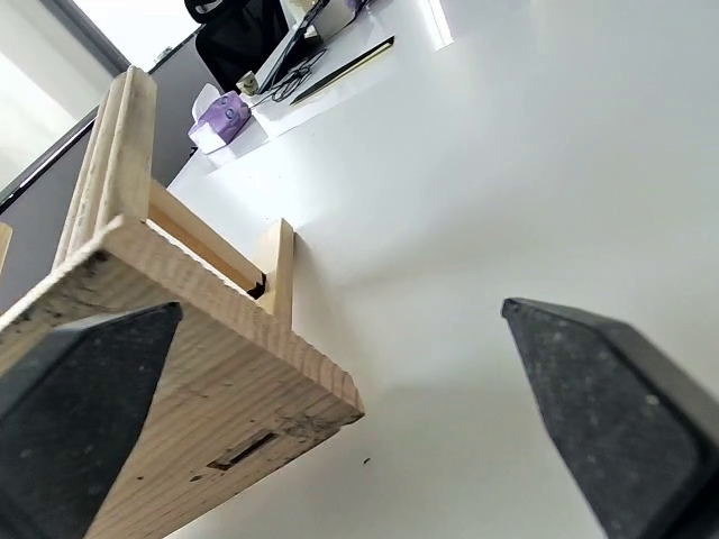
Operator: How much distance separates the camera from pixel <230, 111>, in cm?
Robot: 73.0 centimetres
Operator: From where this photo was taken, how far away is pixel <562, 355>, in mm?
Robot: 69 millimetres
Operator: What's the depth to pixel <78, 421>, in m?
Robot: 0.060 metres
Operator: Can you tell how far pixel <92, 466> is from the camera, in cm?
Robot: 6.4 centimetres
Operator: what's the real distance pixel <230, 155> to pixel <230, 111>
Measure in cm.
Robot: 11.9 centimetres
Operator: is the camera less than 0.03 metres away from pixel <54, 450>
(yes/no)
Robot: no
